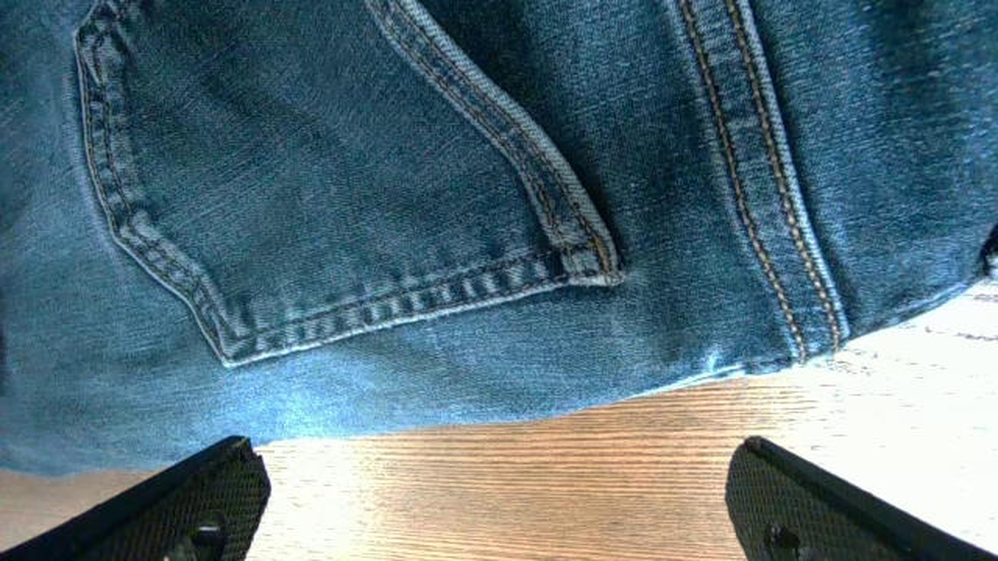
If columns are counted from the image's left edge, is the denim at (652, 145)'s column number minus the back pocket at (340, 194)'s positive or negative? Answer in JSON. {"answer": "positive"}
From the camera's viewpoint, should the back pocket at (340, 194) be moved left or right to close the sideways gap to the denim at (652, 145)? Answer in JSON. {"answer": "right"}
